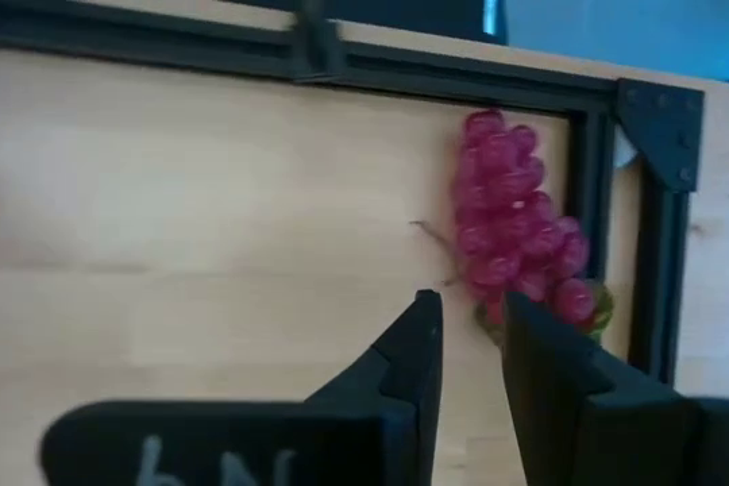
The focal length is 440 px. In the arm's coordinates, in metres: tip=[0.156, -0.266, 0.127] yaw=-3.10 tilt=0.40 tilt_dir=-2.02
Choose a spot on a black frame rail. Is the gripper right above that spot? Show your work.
Black frame rail: pixel (605, 203)
Spot straight below the gripper: (392, 276)
Offset right in the picture: about 0.122 m
Offset up in the picture: about 0.042 m
Picture right, in the arm's axes = (cos(yaw), sin(yaw)) = (cos(-3.10), sin(-3.10)) = (-0.999, -0.042)
Picture up, in the arm's axes = (-sin(yaw), cos(yaw)) = (0.042, -0.999)
Move = offset right * picture right + offset up * picture up = 0.122 * (-0.999, -0.042) + 0.042 * (0.042, -0.999) = (-0.120, -0.047) m
Target = tip + move = (0.156, -0.266) + (-0.120, -0.047) = (0.036, -0.313) m
Distance to move = sqrt((-0.120)^2 + (-0.047)^2) = 0.129 m
Lined up (within 0.02 m)? 0.129 >= 0.02, so no
